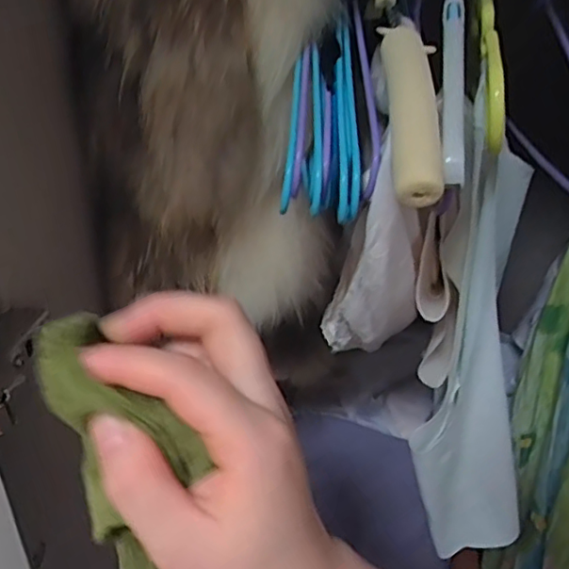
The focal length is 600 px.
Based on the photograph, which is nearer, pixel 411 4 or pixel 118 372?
pixel 118 372

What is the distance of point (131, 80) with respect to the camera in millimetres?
325

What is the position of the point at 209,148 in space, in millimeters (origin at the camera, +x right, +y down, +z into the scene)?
(-39, -71, 311)

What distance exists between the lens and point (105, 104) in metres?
0.335

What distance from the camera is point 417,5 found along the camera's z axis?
37.6 centimetres

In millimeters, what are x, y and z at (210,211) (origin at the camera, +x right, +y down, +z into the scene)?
(-41, -40, 331)

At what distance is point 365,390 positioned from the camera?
0.811 metres

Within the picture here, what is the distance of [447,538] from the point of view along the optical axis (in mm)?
406

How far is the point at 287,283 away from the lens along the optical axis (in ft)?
1.285

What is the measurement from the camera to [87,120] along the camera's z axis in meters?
0.343

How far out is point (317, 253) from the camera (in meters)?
0.391

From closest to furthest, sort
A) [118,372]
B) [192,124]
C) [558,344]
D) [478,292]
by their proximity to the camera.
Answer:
[118,372] < [192,124] < [478,292] < [558,344]

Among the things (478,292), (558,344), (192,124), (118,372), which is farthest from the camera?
(558,344)

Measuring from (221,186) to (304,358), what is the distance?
253mm

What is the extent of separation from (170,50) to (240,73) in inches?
1.46

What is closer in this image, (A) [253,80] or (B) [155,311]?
(B) [155,311]

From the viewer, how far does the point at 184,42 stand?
0.993ft

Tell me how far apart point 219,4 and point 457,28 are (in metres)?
0.120

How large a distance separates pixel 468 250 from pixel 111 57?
0.754 ft

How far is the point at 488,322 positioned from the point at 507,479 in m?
0.115

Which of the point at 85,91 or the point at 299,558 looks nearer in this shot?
the point at 299,558

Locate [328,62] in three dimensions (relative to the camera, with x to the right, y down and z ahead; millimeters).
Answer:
(25, -125, 339)

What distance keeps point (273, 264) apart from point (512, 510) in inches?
9.03
